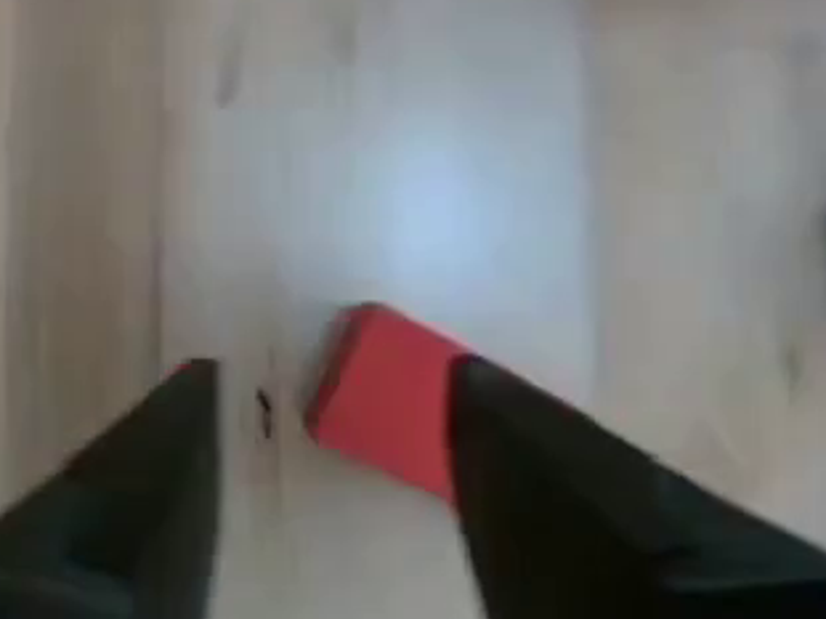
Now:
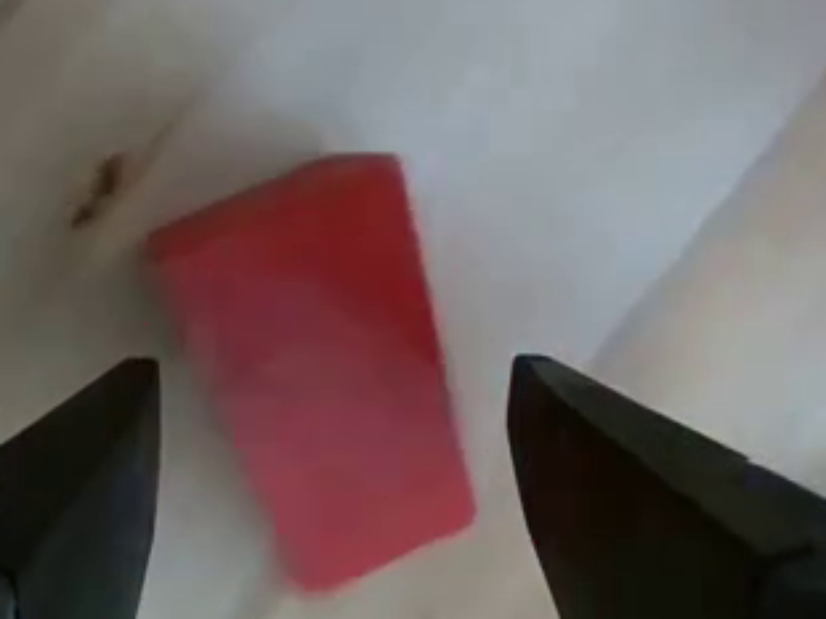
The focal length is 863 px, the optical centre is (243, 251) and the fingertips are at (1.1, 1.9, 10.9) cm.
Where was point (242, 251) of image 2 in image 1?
[351, 382]
